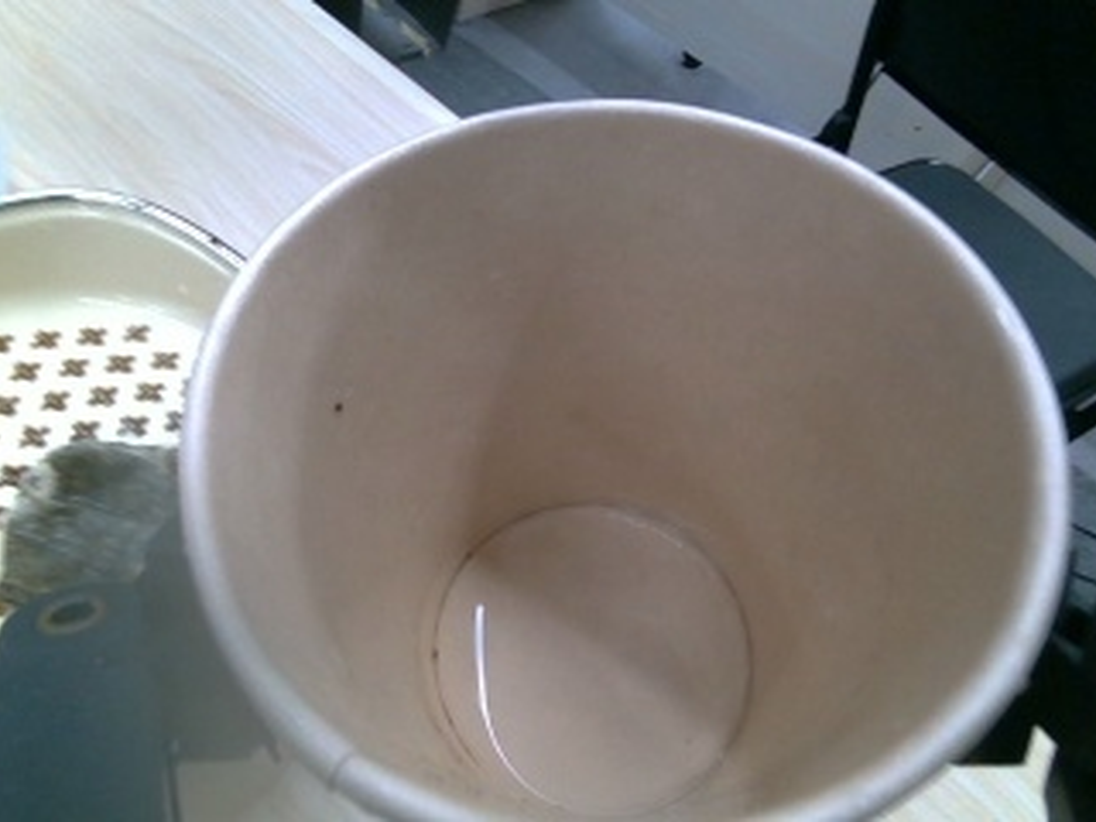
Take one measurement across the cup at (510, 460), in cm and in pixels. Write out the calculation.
Real size ≈ 8.0 cm
Endpoints: (183, 460), (1063, 460)
Apparent size = 1063 − 183 = 880 px
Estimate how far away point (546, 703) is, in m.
0.138
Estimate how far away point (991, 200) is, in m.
1.037
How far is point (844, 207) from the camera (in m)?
0.087
